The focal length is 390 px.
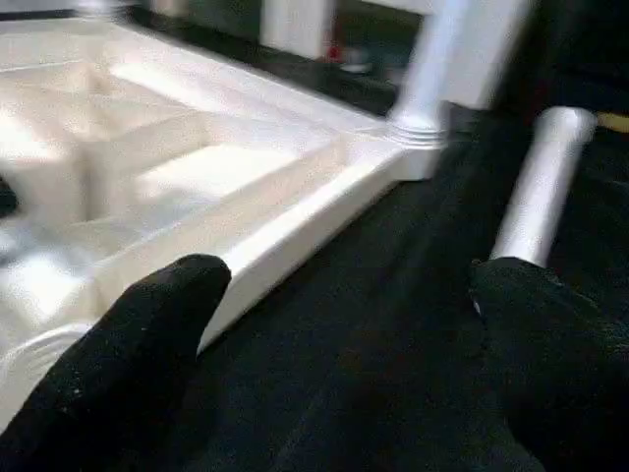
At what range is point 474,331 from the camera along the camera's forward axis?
0.274 metres

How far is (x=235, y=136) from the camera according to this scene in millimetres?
431

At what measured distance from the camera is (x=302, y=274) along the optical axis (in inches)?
11.82

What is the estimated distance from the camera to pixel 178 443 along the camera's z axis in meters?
0.194

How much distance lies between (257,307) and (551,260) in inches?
10.59

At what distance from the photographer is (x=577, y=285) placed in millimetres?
326

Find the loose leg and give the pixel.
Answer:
[546, 188]

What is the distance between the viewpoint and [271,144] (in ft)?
1.396

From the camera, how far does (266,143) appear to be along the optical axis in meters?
0.426

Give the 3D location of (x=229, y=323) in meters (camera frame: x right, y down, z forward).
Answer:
(-0.053, 0.054, 0.252)

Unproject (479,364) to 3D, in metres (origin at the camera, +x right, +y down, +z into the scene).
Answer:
(0.107, 0.081, 0.252)

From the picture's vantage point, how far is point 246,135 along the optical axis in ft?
1.407
